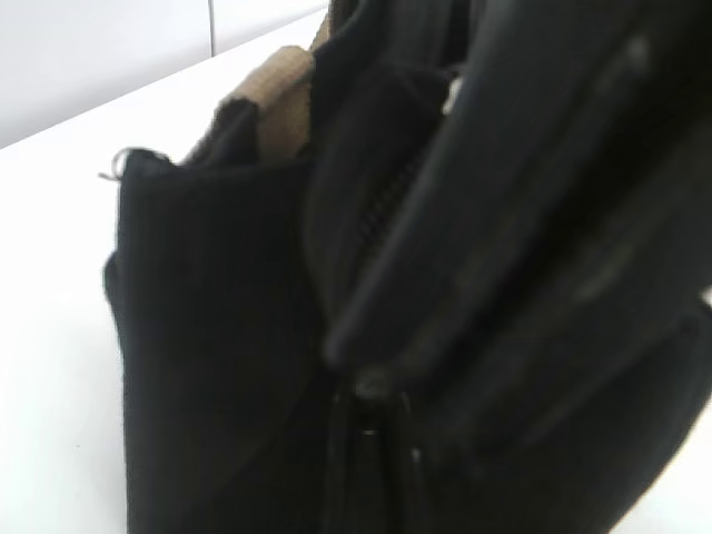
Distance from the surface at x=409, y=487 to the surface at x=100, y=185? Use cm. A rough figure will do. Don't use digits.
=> Thirty-four centimetres
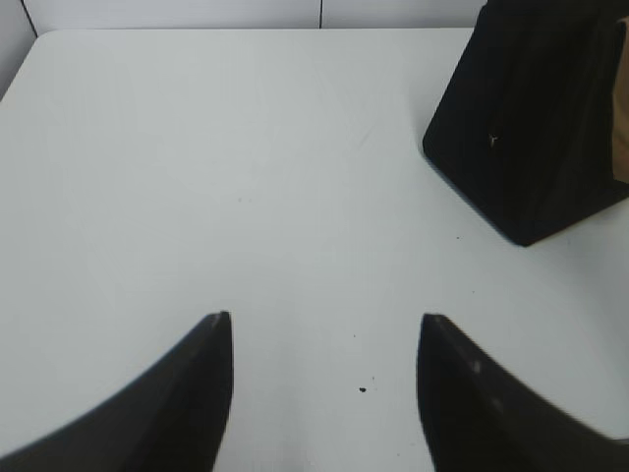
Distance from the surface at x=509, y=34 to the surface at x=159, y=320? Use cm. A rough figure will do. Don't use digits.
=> Thirty-six centimetres
